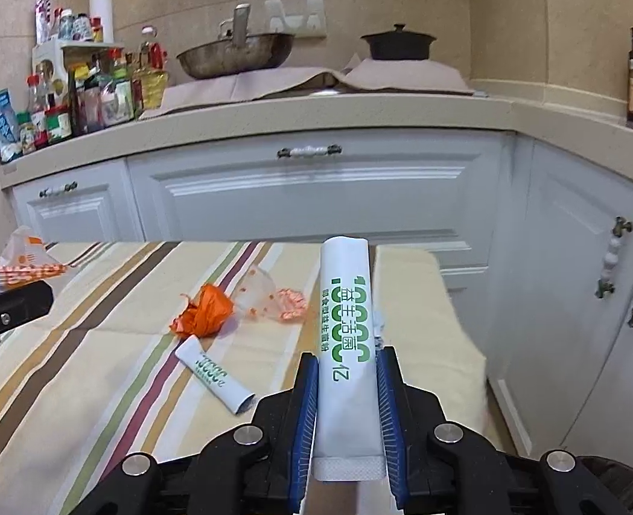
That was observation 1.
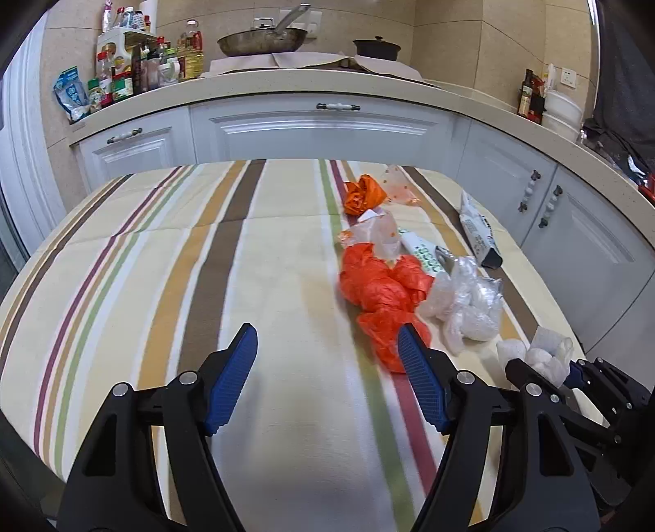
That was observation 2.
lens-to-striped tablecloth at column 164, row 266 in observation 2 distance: 21.0 centimeters
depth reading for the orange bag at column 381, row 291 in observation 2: 15.6 centimeters
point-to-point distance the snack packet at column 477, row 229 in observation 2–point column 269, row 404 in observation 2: 27.1 centimeters
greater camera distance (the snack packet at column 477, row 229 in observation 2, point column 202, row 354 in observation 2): the snack packet at column 477, row 229 in observation 2
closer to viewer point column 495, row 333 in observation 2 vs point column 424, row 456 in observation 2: point column 424, row 456 in observation 2
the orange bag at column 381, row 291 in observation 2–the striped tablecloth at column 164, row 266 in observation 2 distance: 20.2 centimeters
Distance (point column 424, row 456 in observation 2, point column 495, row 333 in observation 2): 10.2 centimeters
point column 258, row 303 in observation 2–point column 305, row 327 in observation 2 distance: 4.3 centimeters
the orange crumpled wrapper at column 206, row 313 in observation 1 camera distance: 30.8 centimeters
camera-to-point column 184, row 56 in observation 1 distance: 80.4 centimeters
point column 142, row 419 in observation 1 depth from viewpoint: 23.5 centimeters
